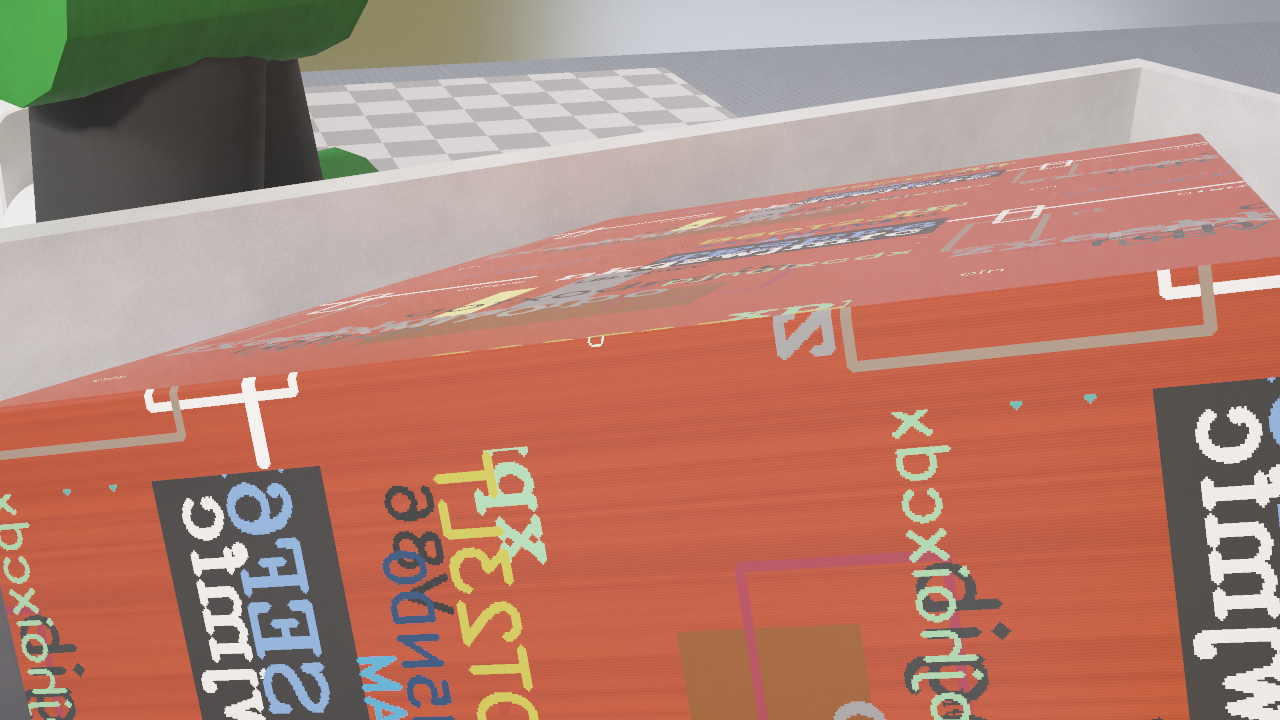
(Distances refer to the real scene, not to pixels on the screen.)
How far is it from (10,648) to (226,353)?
25.3cm

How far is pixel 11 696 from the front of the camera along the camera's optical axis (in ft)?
1.525

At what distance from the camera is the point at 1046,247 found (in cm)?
21.5

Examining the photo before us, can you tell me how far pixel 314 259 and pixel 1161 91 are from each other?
1.260ft

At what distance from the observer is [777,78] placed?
15.600 ft

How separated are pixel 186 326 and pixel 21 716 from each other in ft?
0.450

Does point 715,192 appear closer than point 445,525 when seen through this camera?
No

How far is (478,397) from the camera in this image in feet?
0.667

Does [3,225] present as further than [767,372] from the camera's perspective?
Yes

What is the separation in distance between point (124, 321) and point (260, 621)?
0.245 m

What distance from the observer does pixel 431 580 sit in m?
0.211

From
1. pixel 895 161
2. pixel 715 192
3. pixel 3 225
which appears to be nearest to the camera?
pixel 715 192

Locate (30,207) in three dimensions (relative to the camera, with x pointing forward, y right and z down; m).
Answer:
(0.679, -0.280, -0.070)

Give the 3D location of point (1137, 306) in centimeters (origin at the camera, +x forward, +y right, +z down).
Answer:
(17.4, 5.9, -0.6)

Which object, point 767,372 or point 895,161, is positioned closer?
point 767,372

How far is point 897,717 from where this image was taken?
0.193 meters

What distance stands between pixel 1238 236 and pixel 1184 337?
28mm

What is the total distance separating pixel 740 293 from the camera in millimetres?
220

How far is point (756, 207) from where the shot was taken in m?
0.441

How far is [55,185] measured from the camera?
0.497 meters

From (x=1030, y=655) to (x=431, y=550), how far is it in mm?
83

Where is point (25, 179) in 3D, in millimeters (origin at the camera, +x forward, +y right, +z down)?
(692, -288, -85)

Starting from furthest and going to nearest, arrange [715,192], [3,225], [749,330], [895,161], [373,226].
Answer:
[3,225]
[895,161]
[715,192]
[373,226]
[749,330]
